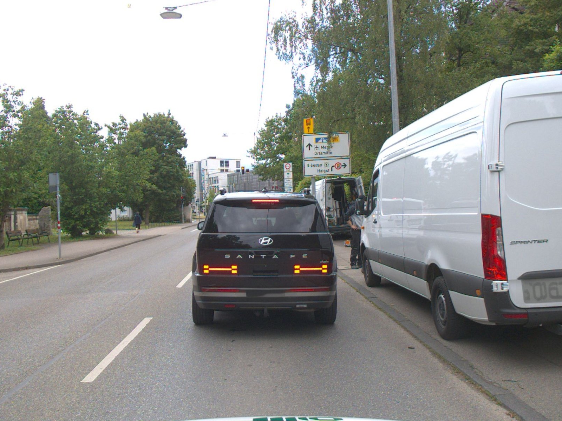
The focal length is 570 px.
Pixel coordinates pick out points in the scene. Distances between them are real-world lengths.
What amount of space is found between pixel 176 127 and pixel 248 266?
57.0m

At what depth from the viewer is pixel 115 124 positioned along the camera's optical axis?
117ft

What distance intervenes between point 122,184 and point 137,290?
26.4 m

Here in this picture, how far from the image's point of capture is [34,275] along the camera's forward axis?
50.8 feet

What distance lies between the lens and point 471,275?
5.85 m

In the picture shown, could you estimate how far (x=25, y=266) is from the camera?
17.8 m

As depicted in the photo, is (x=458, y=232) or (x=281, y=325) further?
(x=281, y=325)

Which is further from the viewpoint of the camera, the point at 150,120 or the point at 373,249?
the point at 150,120

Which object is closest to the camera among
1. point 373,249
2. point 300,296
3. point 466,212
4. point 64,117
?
point 466,212

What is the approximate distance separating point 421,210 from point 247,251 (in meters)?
2.32

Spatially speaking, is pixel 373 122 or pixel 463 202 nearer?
pixel 463 202

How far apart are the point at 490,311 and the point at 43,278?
12.2m

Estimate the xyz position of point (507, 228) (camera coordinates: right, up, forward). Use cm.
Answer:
(203, -16, 513)

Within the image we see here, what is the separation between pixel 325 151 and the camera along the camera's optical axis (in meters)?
24.1

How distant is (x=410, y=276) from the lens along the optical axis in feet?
26.1

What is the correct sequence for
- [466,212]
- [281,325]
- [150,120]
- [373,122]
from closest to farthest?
[466,212]
[281,325]
[373,122]
[150,120]

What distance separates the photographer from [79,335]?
22.5ft

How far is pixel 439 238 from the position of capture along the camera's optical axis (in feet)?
21.5

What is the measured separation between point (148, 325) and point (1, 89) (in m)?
18.6

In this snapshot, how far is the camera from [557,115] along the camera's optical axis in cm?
517

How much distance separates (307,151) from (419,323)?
1725 cm

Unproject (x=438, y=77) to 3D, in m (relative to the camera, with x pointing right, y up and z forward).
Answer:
(5.40, 4.34, 19.52)

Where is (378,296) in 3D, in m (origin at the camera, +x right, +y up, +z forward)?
(1.64, -1.38, 9.60)
